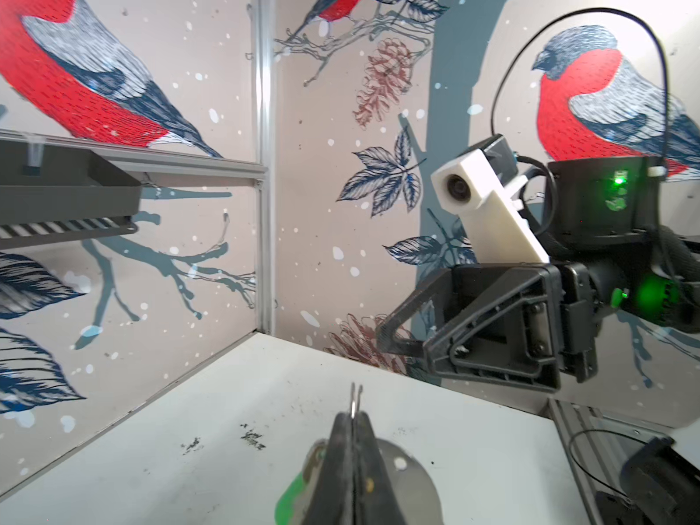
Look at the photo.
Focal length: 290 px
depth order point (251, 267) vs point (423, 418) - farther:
point (251, 267)
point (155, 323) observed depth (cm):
58.8
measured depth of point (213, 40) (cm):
61.2
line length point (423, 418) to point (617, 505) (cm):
27.7
